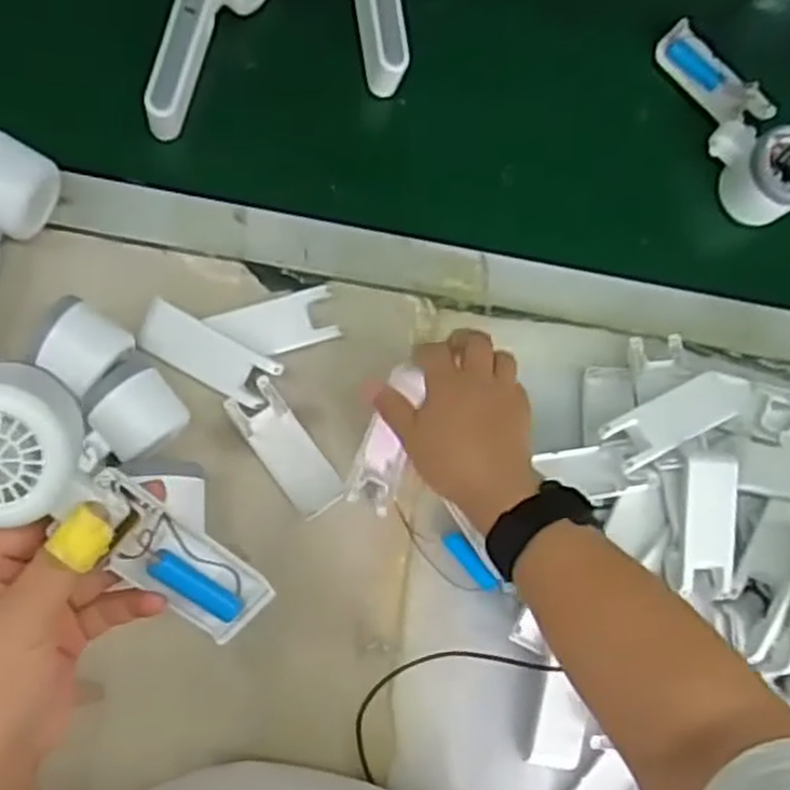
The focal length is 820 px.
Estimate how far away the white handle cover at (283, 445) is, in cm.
60.1
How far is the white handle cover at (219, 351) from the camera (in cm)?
59.4
